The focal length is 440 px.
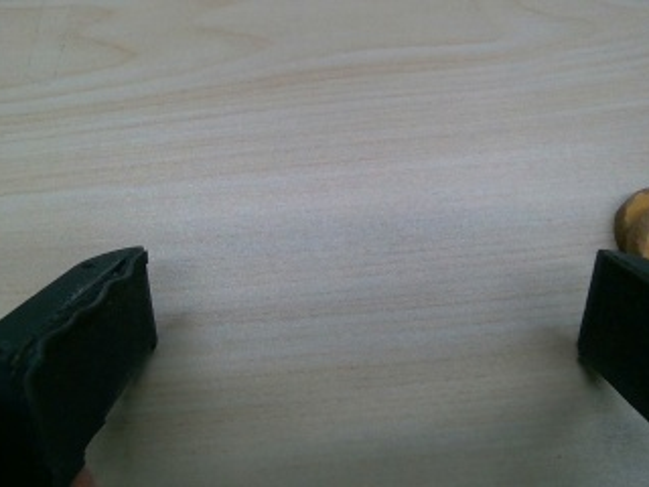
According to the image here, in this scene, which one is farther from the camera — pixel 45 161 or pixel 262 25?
pixel 262 25

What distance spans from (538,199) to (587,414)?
0.05m

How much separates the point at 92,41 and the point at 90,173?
0.176 feet

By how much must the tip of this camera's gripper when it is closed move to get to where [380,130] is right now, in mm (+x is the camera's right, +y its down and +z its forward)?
(5, -39, 15)

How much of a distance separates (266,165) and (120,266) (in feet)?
0.18

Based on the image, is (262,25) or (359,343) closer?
(359,343)

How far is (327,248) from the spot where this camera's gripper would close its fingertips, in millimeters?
11

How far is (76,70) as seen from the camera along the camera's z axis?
0.14 meters

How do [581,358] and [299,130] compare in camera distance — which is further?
[299,130]

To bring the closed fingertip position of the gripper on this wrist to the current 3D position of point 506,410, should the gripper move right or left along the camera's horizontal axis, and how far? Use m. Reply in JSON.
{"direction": "right", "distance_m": 0.029}

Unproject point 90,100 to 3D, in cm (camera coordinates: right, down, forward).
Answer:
(-7.2, -4.4, 13.3)

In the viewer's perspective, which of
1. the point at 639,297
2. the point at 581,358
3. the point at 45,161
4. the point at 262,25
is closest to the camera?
the point at 639,297

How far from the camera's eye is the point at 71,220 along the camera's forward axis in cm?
11.6

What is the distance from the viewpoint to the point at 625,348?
0.08 metres

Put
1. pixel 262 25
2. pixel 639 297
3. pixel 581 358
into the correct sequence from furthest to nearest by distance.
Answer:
pixel 262 25 > pixel 581 358 > pixel 639 297

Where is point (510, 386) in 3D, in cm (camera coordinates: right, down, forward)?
(4.1, 3.2, 9.7)

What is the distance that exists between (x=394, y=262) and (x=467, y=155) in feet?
0.13

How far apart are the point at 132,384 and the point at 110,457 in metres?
0.01

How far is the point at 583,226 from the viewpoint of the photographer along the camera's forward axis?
0.11 meters

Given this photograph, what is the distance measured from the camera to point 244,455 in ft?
0.30

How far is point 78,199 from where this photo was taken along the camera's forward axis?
118 mm

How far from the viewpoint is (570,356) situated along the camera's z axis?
99mm

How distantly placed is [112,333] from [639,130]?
146 mm

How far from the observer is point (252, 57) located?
140 millimetres

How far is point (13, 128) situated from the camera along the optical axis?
12.9 centimetres

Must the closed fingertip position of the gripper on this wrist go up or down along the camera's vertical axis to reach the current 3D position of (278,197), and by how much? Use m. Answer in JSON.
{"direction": "up", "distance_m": 0.019}

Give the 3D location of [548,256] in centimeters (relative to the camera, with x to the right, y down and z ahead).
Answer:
(5.6, 0.3, 11.0)
